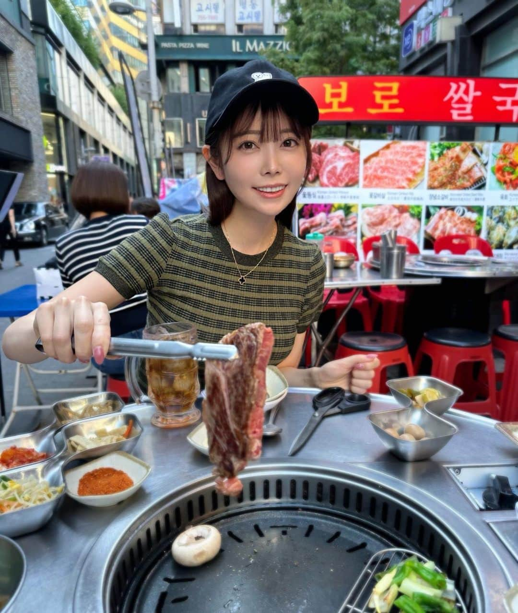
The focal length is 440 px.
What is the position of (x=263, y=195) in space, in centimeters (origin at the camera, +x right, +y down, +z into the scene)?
(2, -41, 163)

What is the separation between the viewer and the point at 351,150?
7.02 metres

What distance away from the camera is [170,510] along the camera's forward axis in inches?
46.8

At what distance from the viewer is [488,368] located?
3.89 metres

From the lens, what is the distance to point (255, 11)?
62.1 feet

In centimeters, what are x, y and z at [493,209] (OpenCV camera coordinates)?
(395, -164, 739)

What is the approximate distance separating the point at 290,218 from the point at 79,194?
233 centimetres

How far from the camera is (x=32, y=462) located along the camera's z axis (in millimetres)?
1265

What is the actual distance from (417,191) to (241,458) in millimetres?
7181

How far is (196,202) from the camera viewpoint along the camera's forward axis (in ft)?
24.5

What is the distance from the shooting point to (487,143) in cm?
729

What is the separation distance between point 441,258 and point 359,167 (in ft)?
9.90

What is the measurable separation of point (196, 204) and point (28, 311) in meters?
4.38

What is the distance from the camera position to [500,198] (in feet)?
24.2

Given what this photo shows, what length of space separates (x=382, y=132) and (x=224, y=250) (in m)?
15.8

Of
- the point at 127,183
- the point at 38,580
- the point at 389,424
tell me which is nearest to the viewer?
the point at 38,580

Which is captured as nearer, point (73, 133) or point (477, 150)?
point (73, 133)

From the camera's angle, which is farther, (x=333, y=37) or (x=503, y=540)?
(x=333, y=37)

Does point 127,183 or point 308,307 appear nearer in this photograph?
point 308,307

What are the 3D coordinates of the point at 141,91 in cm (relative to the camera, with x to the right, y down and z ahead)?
(-224, -408, 834)

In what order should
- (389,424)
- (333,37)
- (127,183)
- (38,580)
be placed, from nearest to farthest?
1. (38,580)
2. (389,424)
3. (127,183)
4. (333,37)

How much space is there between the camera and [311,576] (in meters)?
1.11

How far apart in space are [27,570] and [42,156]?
6.03 feet
